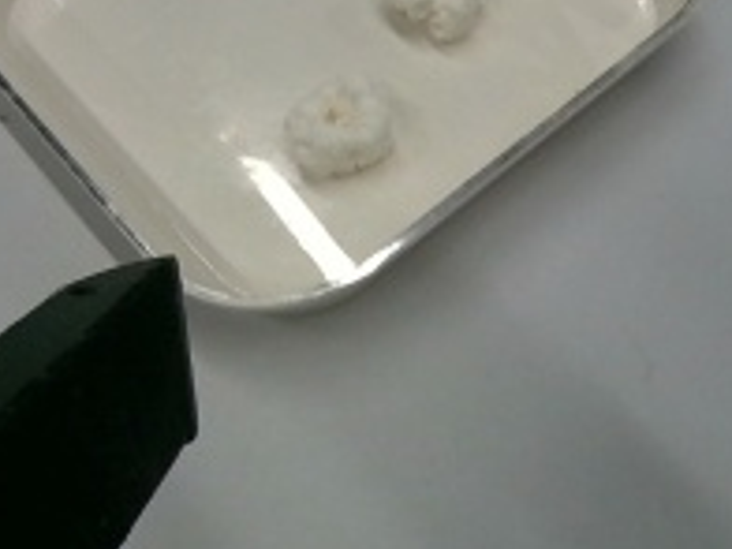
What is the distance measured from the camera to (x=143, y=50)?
21.5cm

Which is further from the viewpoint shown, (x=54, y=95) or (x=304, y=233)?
(x=54, y=95)

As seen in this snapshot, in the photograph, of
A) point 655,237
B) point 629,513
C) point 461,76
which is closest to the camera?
point 629,513

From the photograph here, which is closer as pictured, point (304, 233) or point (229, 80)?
point (304, 233)

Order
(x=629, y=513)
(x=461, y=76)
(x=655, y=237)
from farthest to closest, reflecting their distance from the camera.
(x=461, y=76) → (x=655, y=237) → (x=629, y=513)

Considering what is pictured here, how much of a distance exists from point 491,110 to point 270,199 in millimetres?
55

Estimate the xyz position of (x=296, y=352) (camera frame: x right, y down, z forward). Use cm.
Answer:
(-1.3, 1.6, 16.9)

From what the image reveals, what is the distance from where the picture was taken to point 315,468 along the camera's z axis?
15.7 cm

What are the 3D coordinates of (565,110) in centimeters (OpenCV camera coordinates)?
(4.2, -3.5, 16.6)

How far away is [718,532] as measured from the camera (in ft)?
0.46

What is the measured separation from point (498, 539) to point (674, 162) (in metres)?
0.09

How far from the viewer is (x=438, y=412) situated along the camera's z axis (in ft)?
0.52

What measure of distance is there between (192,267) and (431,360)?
0.05 m

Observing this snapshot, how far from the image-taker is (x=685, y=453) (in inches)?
5.78

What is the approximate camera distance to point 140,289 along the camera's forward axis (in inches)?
3.41

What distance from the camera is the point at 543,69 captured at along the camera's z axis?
19.3cm

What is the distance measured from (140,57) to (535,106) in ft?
0.33

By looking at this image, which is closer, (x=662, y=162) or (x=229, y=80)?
(x=662, y=162)

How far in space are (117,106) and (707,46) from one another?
148 mm

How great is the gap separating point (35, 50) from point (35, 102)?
21 mm

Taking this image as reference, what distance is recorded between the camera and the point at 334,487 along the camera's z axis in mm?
155

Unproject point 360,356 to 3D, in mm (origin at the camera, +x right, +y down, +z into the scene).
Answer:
(0, 16, 167)

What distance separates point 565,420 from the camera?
15.4 cm
